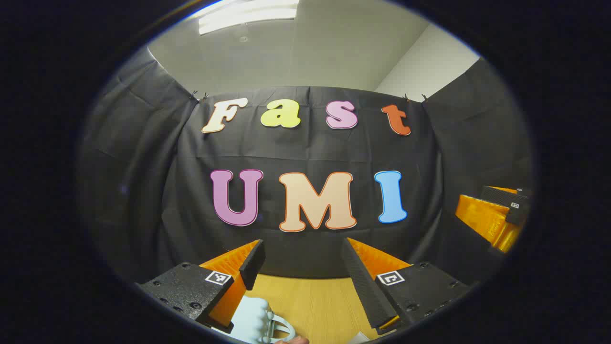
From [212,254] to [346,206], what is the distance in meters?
0.75

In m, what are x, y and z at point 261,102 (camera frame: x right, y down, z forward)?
(-0.276, -0.525, 0.834)

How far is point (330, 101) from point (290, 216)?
777mm

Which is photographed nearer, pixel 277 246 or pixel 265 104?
pixel 277 246

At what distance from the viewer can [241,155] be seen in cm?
70.3

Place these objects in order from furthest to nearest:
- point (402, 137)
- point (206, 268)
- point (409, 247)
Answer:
point (402, 137) > point (409, 247) > point (206, 268)

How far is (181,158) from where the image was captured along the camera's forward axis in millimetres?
690

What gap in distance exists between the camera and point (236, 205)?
2.088ft

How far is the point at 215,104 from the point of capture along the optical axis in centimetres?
82.9

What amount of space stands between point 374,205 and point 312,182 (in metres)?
0.31

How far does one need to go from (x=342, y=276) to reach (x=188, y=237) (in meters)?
0.85

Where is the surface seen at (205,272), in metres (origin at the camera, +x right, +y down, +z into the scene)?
(-0.060, 0.065, 0.058)

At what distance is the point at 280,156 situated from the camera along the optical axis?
0.70 metres

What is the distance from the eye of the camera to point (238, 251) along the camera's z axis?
0.343 feet

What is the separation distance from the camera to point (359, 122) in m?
0.77

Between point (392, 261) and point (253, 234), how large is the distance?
2.115 feet

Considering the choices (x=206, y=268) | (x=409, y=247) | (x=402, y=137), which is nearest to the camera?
(x=206, y=268)

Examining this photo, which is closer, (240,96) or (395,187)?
(395,187)

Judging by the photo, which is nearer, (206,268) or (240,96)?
(206,268)

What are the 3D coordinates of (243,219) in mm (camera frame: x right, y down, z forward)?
(-275, 223, 615)

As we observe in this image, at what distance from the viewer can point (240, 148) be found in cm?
71.5

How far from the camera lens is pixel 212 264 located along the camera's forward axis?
0.246ft

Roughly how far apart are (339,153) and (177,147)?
3.219ft
